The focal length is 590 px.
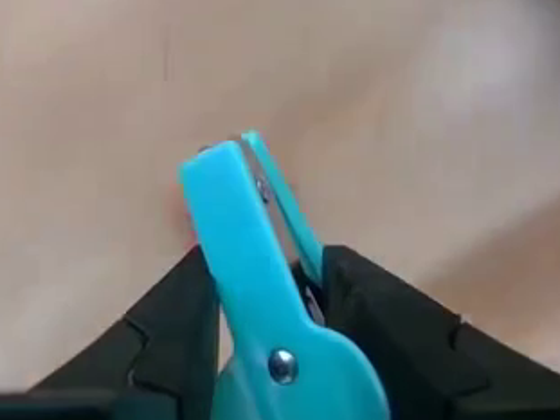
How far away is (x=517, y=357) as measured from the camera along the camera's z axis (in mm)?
70

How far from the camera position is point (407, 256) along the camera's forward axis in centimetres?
20.3

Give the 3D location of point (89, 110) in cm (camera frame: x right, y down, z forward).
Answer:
(-6.4, -3.3, 18.8)

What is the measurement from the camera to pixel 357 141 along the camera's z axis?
0.20 m

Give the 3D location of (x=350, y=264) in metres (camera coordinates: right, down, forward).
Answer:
(0.011, 0.009, 0.098)

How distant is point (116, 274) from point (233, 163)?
0.13 metres

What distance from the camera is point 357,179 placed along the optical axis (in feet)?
0.65

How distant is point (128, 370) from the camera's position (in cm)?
6.2

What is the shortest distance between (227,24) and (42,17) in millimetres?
61

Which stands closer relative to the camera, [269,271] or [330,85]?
[269,271]

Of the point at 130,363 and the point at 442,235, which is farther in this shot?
the point at 442,235

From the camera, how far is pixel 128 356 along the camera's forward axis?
6.5cm

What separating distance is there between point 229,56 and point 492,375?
0.14m

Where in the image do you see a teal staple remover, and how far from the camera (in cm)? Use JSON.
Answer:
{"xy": [256, 310], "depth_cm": 8.2}

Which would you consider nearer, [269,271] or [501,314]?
[269,271]

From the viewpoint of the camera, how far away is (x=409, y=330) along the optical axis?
0.07m

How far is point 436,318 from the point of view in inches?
3.11

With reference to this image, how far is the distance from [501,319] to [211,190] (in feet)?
0.51
